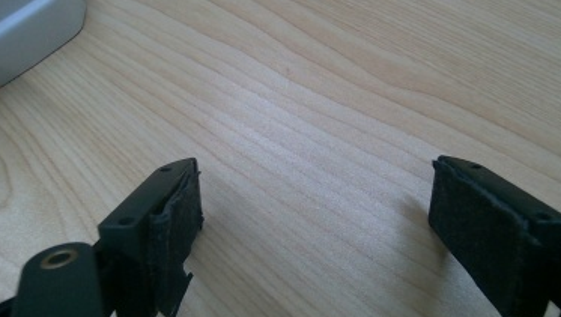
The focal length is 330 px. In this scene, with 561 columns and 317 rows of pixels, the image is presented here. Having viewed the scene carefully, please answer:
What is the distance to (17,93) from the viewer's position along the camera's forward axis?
134 mm

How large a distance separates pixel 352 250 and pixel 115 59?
125 millimetres

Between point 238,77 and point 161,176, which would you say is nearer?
point 161,176

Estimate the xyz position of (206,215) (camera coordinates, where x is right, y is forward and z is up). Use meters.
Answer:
(-0.024, 0.108, -0.019)

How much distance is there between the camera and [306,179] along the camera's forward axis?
0.114 meters

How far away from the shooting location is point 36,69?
0.140m

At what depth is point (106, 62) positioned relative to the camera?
0.142 meters

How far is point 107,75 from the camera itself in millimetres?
138

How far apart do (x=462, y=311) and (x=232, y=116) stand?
10.0 centimetres

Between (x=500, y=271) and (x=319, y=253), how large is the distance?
0.050 metres

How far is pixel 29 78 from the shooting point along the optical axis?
5.41 inches

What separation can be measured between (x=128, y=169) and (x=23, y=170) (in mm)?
37

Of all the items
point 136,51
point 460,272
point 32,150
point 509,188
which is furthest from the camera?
point 136,51

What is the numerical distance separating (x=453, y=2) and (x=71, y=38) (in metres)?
0.181

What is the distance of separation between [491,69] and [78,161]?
16.8 cm

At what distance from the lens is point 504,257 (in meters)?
0.063

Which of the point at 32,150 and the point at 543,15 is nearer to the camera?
the point at 32,150

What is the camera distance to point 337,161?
11.7 cm

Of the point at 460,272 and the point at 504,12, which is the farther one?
the point at 504,12

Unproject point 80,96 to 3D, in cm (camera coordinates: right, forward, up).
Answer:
(-8.0, 13.3, 2.5)

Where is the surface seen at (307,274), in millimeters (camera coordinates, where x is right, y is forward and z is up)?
(8, 99, -35)

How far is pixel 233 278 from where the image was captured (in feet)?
0.324

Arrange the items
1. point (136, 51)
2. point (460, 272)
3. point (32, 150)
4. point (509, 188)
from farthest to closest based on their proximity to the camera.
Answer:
point (136, 51) → point (32, 150) → point (460, 272) → point (509, 188)
